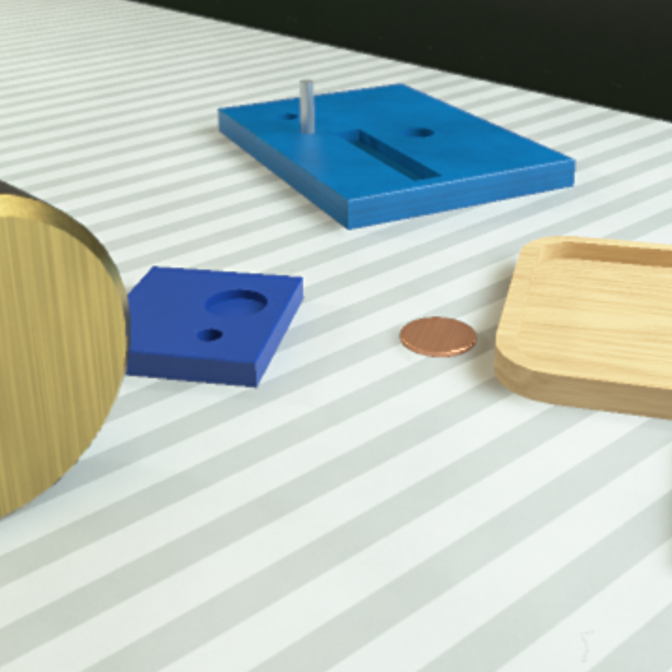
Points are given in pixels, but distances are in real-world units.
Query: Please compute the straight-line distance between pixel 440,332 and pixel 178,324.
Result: 8.6 centimeters
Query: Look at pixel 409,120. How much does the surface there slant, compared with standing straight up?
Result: 88 deg
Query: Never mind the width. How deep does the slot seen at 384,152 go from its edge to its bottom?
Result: 0.7 centimeters
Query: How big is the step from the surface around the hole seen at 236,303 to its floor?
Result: 0.4 centimeters
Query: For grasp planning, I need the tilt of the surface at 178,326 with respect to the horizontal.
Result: 0 deg
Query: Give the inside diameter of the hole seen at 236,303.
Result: 2.1 centimeters
